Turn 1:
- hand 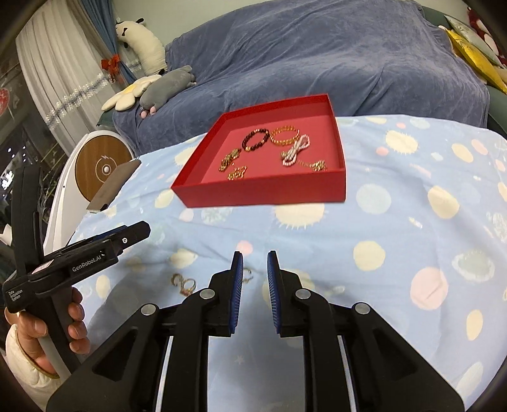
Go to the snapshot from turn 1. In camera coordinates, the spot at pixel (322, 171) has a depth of 7.5 inches.
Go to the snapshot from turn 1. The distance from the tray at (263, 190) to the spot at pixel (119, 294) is 10.8 inches.
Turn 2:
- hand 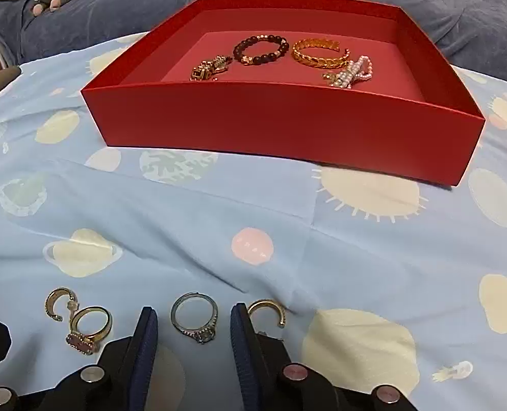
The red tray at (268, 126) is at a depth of 6.7 inches.
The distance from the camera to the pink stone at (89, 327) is 4.7 inches.
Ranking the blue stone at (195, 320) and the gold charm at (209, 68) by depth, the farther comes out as the gold charm.
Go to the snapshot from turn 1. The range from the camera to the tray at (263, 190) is 9.2 inches.
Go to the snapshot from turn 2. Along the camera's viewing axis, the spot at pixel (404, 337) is 4.5 inches out.
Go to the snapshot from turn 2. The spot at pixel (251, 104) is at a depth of 6.3 inches.
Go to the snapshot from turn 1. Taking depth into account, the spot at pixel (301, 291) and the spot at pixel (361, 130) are 12.9 inches apart.
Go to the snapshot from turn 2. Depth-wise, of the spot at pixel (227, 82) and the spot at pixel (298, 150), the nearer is the spot at pixel (227, 82).
